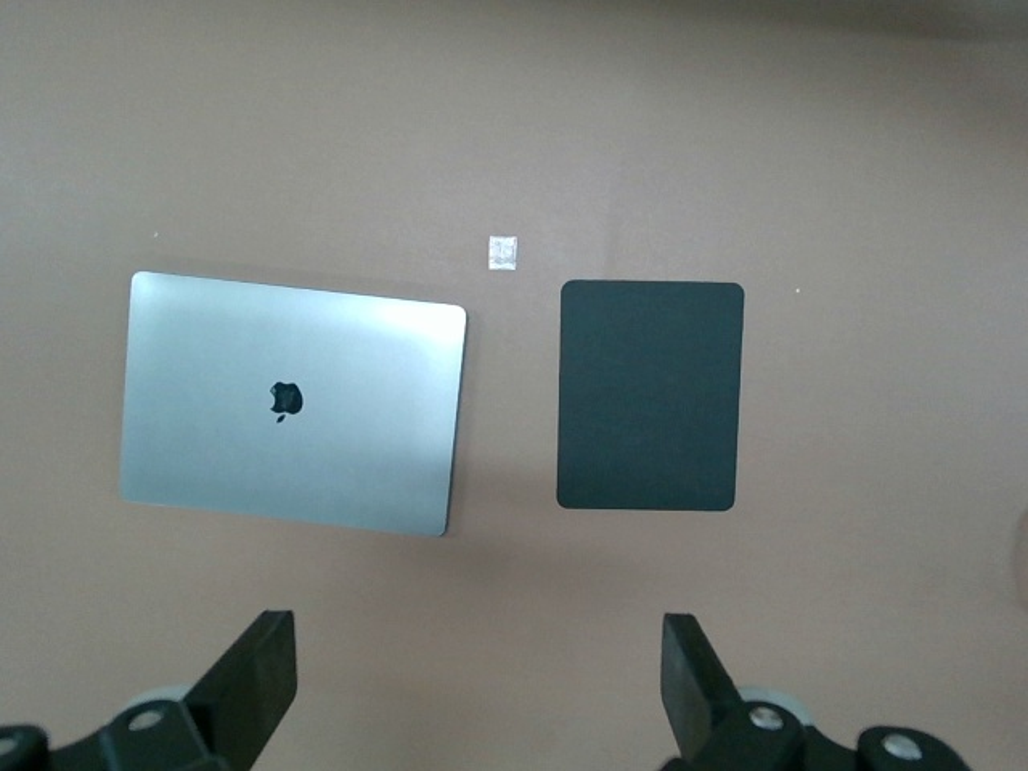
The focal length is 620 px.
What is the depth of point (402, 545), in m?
0.578
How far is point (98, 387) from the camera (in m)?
0.572
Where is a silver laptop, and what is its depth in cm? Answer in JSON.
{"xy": [283, 402], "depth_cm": 55.8}
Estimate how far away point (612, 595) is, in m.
0.579
